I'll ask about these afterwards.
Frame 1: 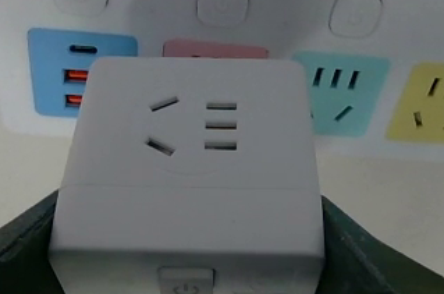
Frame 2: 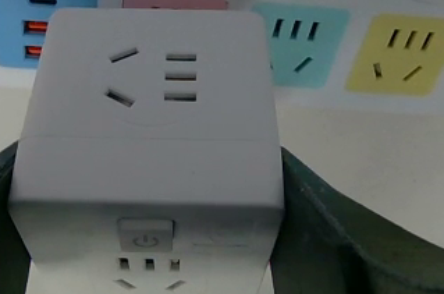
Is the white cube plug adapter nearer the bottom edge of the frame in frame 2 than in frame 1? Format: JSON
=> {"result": "no"}
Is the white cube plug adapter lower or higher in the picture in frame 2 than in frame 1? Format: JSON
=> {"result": "higher"}
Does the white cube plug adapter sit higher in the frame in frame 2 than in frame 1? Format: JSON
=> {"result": "yes"}
